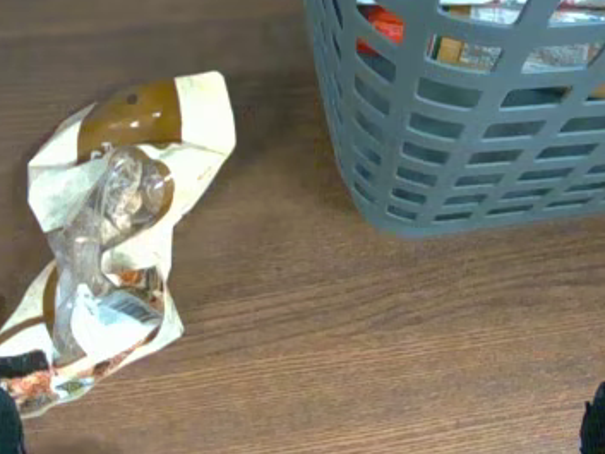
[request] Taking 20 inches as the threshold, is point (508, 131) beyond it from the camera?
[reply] No
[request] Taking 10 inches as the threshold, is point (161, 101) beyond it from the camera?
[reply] Yes
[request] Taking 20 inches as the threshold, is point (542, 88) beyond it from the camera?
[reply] No
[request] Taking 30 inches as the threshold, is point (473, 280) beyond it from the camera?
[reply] No
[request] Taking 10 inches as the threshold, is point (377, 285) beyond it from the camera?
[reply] Yes
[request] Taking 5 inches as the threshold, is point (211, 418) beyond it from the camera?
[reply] Yes
